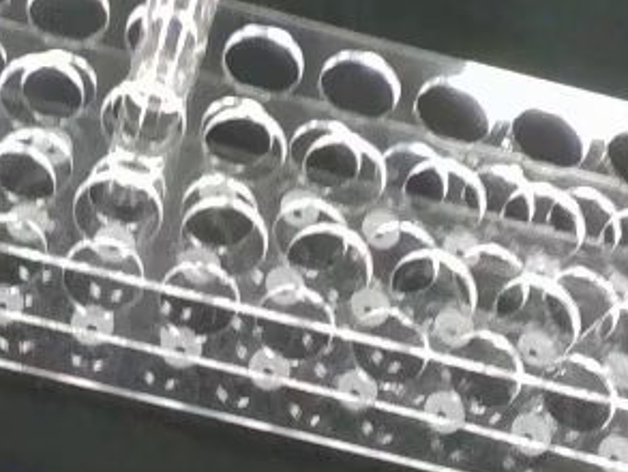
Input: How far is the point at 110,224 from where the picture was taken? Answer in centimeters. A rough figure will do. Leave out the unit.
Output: 31
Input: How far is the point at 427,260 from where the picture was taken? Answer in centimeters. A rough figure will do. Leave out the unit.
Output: 34
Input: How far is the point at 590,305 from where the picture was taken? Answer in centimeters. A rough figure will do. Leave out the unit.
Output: 34
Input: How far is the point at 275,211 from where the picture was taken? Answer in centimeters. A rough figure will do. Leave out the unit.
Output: 32
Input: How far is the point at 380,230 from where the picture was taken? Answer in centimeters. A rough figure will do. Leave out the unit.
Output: 33
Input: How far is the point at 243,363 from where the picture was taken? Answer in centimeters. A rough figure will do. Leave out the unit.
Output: 32
